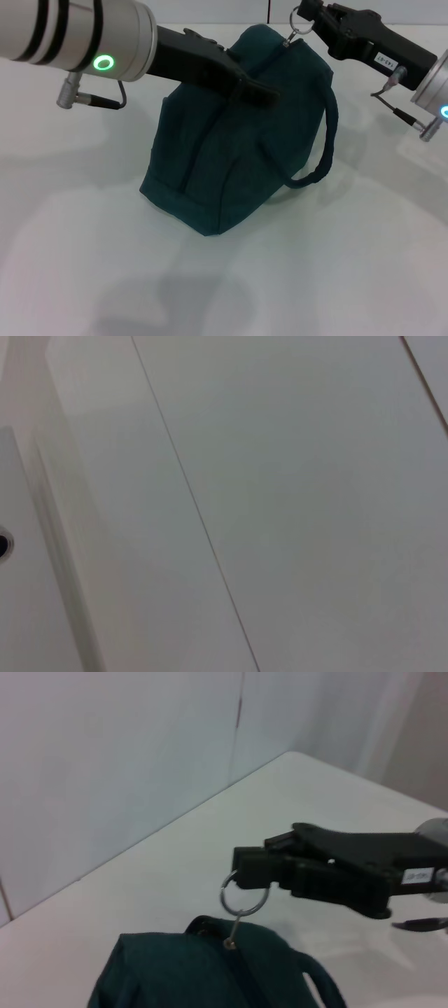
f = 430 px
**From the camera, how far is the pale wall at <106, 756>? Answer in a sentence.**
The z-distance from the camera to the pale wall at <106, 756> is 0.450 metres.

**For the log: distance between the pale wall at <106, 756> and the spot at pixel <283, 871>? Answer in a sentence.**
The spot at pixel <283, 871> lies at a distance from the pale wall at <106, 756> of about 0.246 metres.

**quick check: the spot at pixel <88, 991> or the spot at pixel <265, 699> closer to cam? Answer in a sentence.**
The spot at pixel <88, 991> and the spot at pixel <265, 699> differ in depth, and the closer of them is the spot at pixel <88, 991>.

**Straight-line distance, the spot at pixel <265, 699> to the spot at pixel <299, 908>? Answer in a sentence.**
In the real scene, the spot at pixel <265, 699> and the spot at pixel <299, 908> are separated by 0.336 metres, point to point.

**In terms of depth, which comes first from the camera: the spot at pixel <383, 986> or the spot at pixel <283, 871>? Answer in a sentence.**
Looking at the spot at pixel <383, 986> and the spot at pixel <283, 871>, the camera sits closer to the spot at pixel <283, 871>.

